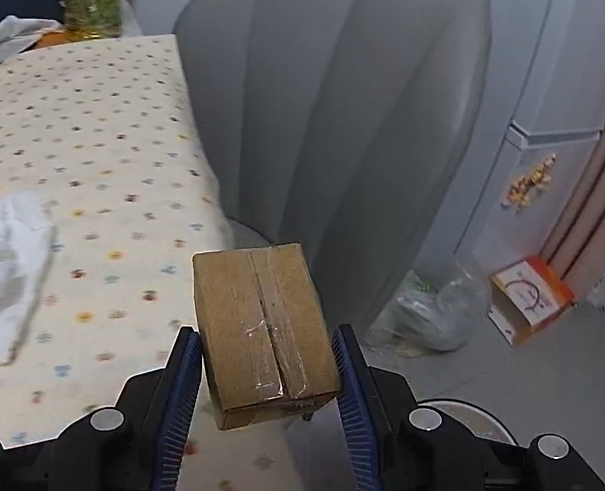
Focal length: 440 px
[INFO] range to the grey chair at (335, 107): 56.1 cm.
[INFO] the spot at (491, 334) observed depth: 118.7 cm.
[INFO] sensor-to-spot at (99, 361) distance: 19.0 cm.
